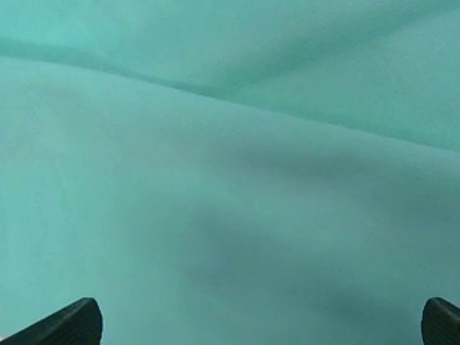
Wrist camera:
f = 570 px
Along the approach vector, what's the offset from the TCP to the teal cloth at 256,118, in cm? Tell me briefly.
Looks like 7.2 centimeters.
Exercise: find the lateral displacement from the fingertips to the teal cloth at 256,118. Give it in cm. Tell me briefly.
Around 0.2 centimeters to the left.
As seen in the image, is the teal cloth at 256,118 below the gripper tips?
No.
